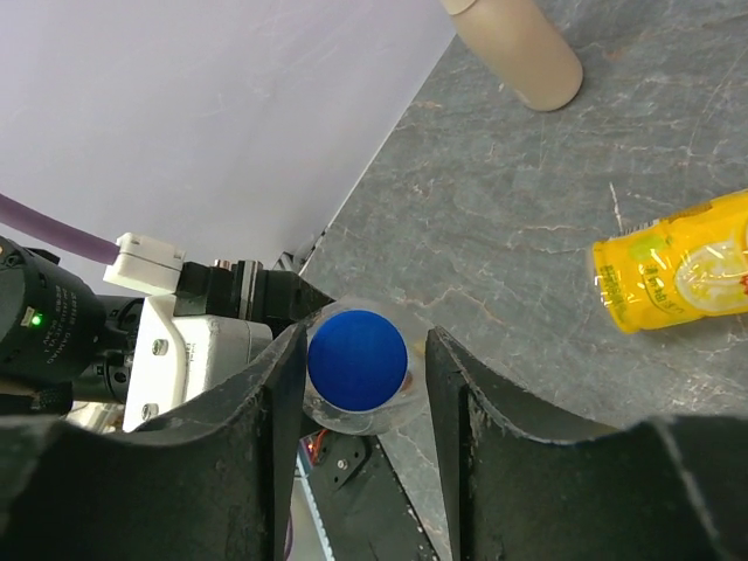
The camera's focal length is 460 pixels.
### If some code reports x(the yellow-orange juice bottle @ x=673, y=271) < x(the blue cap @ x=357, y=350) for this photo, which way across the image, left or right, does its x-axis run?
left

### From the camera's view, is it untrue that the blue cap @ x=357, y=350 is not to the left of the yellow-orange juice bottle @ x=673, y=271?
yes

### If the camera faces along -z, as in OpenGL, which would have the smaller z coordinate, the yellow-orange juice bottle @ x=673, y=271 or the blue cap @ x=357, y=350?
the yellow-orange juice bottle

